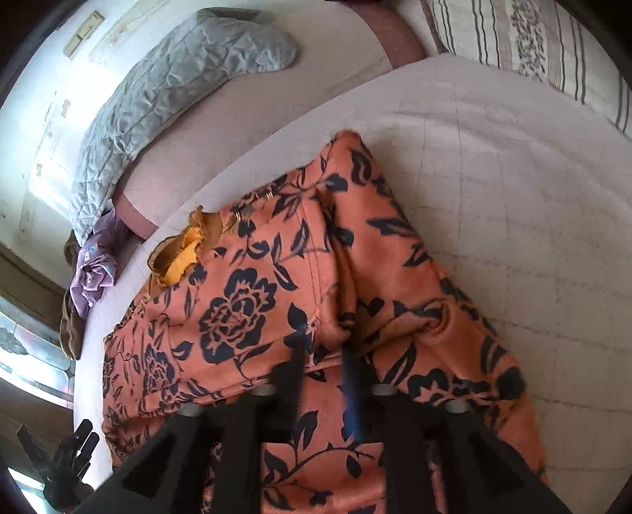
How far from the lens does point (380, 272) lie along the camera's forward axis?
0.440 feet

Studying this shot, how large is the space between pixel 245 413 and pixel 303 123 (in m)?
0.396

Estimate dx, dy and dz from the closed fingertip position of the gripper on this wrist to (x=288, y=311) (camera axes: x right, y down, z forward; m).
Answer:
(-0.021, -0.015, 0.021)

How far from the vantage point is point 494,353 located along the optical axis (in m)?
0.091

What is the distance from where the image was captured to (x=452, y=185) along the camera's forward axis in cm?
15.8

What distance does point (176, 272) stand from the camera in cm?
27.2

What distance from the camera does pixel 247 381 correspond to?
5.49 inches

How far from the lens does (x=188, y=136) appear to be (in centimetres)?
35.8

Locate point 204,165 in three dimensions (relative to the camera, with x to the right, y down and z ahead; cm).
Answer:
(-23.2, -22.2, 40.9)

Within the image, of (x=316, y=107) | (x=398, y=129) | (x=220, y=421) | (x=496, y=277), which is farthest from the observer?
(x=316, y=107)

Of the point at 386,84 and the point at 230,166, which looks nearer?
the point at 386,84

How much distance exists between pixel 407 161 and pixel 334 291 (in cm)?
14.3

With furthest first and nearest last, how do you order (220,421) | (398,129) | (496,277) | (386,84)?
(386,84), (398,129), (496,277), (220,421)

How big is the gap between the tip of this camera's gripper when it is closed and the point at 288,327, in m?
0.027

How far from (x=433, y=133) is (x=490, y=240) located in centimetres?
13.6

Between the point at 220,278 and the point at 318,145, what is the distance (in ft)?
0.656

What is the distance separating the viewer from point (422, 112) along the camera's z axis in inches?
8.55

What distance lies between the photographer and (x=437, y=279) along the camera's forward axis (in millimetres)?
118

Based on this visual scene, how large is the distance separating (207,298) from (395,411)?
178mm

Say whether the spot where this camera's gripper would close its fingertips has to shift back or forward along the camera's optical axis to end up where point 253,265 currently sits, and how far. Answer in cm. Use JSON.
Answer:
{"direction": "forward", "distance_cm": 5.4}

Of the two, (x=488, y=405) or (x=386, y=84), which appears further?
(x=386, y=84)

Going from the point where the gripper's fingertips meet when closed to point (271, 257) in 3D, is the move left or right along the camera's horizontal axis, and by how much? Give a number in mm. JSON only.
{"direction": "left", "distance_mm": 37}

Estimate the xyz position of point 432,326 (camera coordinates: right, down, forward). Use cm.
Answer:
(5.4, 2.4, 10.8)

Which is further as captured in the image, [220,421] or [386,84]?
[386,84]

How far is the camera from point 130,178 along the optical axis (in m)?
0.378

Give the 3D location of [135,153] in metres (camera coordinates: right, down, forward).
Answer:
(-0.358, -0.237, 0.323)

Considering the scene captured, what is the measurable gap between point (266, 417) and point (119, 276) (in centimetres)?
61.6
